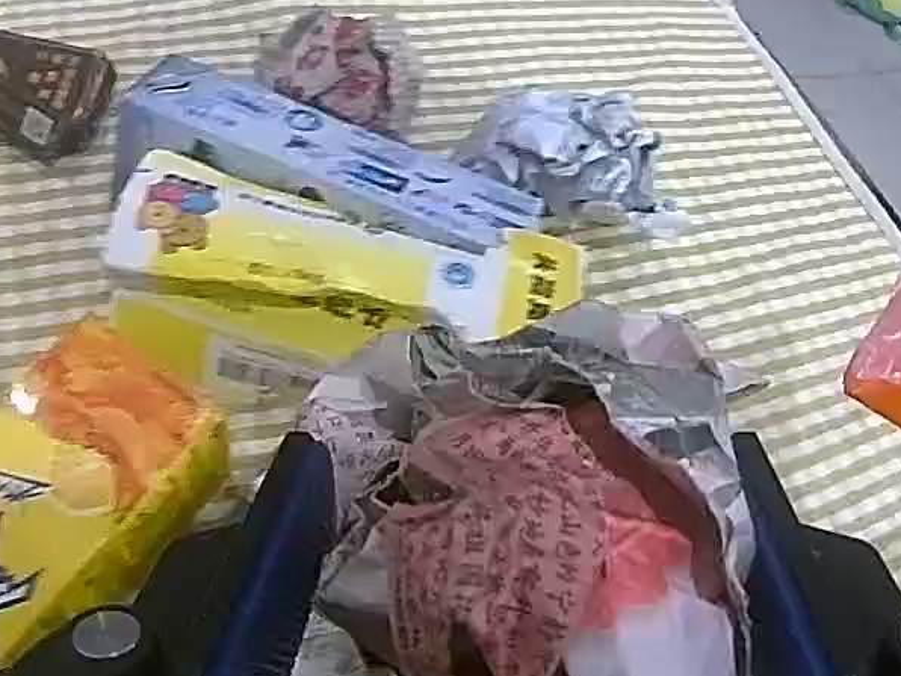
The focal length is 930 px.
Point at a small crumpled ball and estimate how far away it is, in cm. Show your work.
Pixel: (340, 67)
Edges: (328, 112), (356, 15)
Size in the image = sqrt((356 - 328)^2 + (112 - 15)^2) = 101 px
Physical size ≈ 3.6 cm
Distance = focal length * physical size / size in the image = 930 * 3.6 / 101 = 33.1 cm
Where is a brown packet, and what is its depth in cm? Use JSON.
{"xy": [15, 89], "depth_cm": 31.1}
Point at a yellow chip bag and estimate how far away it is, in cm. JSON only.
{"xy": [23, 513], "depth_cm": 20.4}
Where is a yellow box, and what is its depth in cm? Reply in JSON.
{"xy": [325, 256], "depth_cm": 26.5}
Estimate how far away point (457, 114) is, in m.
0.395
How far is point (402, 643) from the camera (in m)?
0.089
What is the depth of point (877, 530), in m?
0.314
